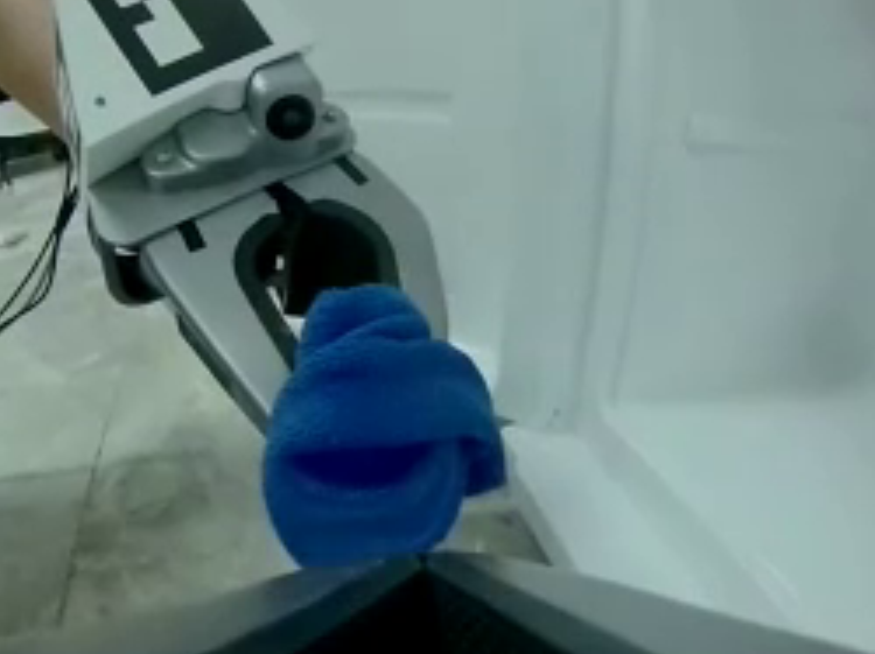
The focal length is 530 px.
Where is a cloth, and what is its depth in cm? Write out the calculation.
Position in the image: (379, 431)
Endpoints: (265, 432), (495, 414)
Apparent size = sqrt((495 - 265)^2 + (432 - 414)^2) = 231 px
True size: about 5.8 cm
Depth = focal length * true size / apparent size = 530 * 5.8 / 231 = 13.3 cm
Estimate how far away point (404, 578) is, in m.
0.10
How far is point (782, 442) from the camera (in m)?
0.24
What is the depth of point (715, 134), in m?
0.22
